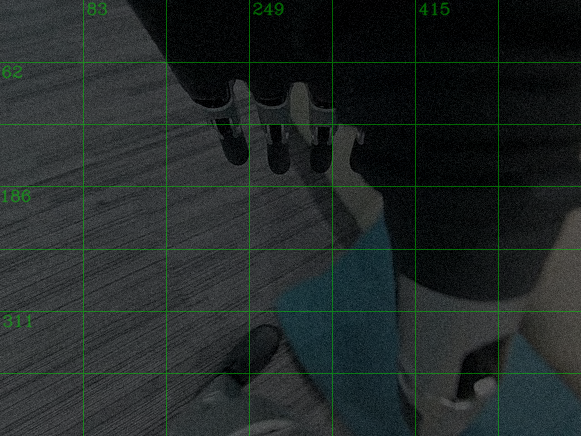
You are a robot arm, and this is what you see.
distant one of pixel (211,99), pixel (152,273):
pixel (152,273)
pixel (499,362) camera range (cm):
7.4
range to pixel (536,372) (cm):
30.0
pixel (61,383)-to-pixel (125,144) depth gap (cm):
17.7
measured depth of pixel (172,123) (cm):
73.1
